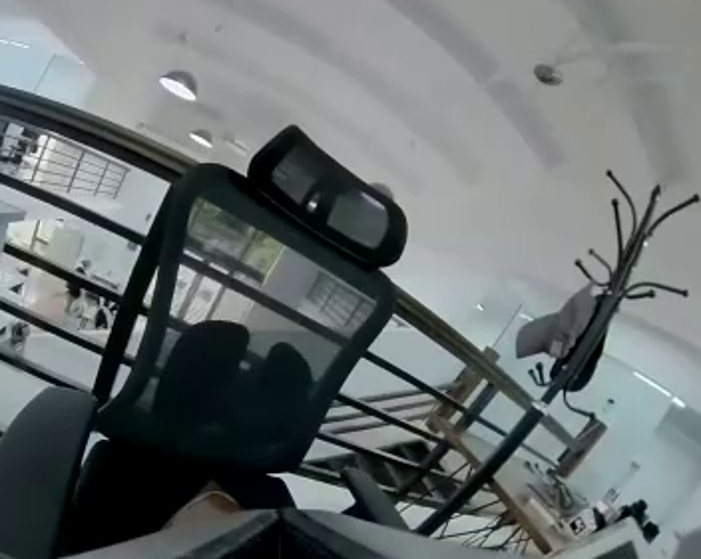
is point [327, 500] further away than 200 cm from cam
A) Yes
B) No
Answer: B)
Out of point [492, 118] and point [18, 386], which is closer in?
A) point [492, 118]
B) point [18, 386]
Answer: B)
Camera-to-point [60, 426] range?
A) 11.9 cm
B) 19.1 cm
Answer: B)
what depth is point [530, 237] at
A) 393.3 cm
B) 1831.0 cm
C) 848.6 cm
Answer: A)
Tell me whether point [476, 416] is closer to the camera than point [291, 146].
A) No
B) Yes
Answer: A)
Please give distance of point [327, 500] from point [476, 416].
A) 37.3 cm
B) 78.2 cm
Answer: B)
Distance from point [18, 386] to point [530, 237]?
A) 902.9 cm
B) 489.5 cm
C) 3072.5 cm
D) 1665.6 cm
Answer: B)
